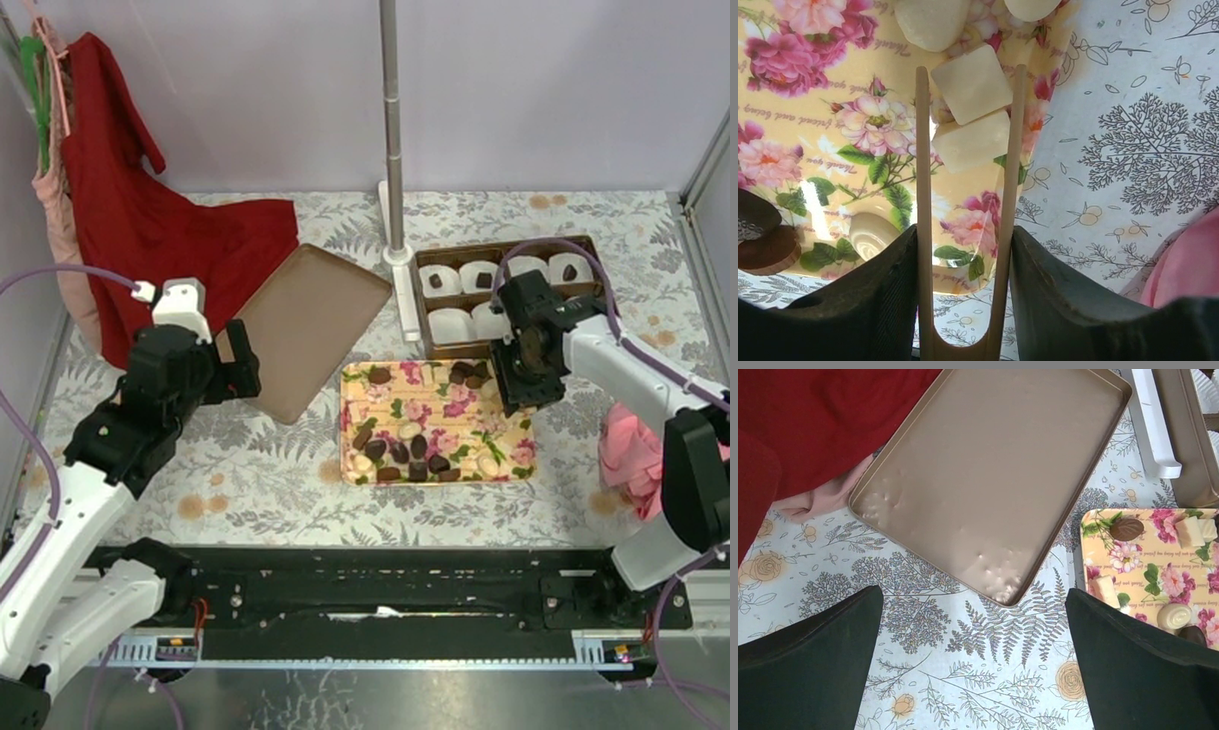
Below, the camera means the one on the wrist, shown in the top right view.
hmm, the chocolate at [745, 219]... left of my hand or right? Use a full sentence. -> To center on the chocolate at [745, 219], the arm must translate left.
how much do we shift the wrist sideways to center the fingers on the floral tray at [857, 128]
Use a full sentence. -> Relative to the jaws, the side-to-side position of the floral tray at [857, 128] is 5.3cm to the left.
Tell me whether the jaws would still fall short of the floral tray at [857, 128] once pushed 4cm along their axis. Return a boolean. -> true
